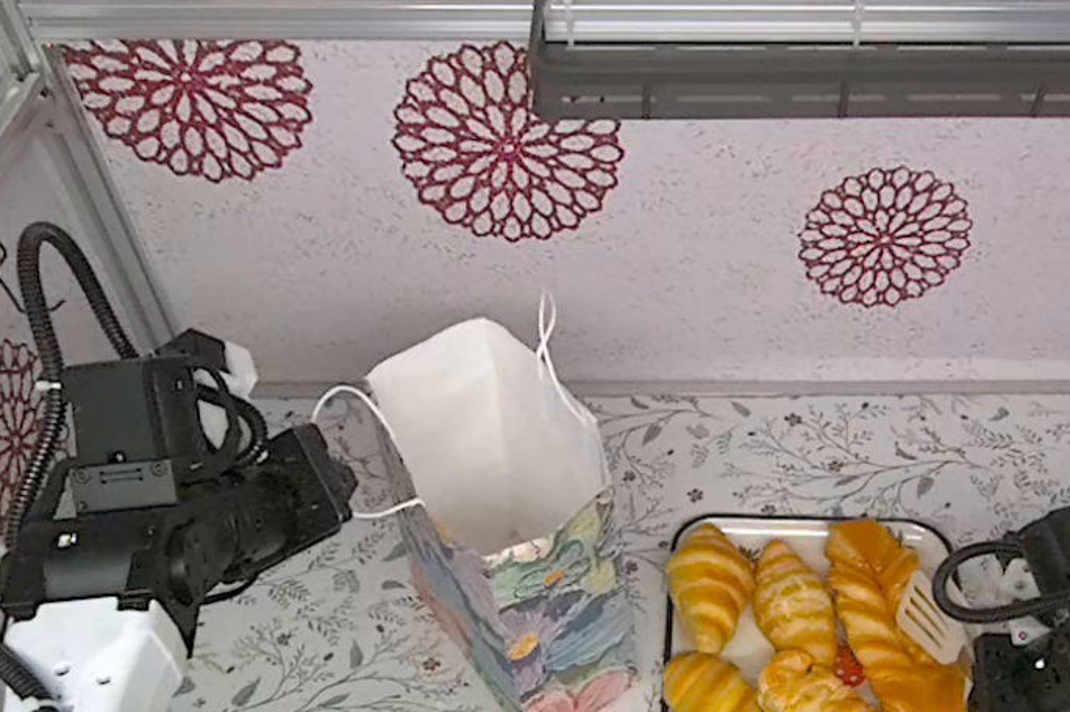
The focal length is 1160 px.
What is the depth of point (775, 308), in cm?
121.6
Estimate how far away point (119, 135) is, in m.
1.046
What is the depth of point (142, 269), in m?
1.140
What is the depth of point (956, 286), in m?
1.204
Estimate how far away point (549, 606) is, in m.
0.852
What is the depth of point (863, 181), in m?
1.099
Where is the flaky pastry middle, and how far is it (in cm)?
(816, 704), 95.3 cm
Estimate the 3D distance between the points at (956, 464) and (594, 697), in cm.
45.2
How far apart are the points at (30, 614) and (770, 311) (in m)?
0.839
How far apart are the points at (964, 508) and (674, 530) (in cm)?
28.8
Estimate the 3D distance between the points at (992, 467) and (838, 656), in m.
0.300
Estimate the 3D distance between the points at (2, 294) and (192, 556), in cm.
45.9
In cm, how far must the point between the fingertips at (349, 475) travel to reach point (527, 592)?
14.6
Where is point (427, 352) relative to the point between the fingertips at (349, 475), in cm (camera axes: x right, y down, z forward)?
3.0, -9.8, 10.7
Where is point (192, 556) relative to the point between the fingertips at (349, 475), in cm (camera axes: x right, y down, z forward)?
-0.7, 4.5, -23.6
